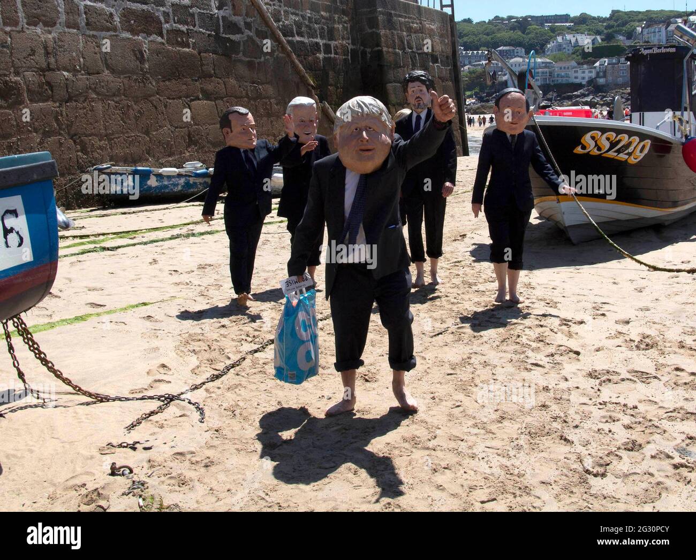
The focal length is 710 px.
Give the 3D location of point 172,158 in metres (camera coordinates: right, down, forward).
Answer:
(-2.99, -2.07, 12.12)

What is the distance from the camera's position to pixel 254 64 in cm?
1332

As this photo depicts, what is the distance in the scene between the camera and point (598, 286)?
20.2 ft

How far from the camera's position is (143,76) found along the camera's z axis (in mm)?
11352

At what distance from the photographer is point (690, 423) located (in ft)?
11.5

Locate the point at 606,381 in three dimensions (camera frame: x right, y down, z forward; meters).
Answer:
(1.49, 0.59, 4.09)

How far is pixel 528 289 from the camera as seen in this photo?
6.18 metres

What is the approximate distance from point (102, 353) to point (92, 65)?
7.33 m

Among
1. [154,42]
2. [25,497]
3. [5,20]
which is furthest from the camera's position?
[154,42]

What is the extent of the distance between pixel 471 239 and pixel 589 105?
2594 inches

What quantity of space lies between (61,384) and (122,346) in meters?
0.69

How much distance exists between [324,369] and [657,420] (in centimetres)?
200

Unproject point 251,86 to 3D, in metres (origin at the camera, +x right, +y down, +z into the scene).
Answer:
(-1.82, -3.63, 13.34)

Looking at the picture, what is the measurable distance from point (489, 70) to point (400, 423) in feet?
25.5

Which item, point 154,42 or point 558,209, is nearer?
point 558,209

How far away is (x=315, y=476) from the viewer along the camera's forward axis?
317cm

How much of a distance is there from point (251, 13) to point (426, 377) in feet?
34.9

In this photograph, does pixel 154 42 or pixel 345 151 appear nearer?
pixel 345 151

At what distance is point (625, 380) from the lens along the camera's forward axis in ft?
13.4

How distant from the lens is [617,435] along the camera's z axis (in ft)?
11.3

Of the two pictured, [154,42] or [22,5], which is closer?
[22,5]

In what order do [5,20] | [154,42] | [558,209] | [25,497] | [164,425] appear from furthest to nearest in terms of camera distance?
[154,42], [5,20], [558,209], [164,425], [25,497]

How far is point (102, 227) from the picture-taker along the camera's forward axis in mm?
9180
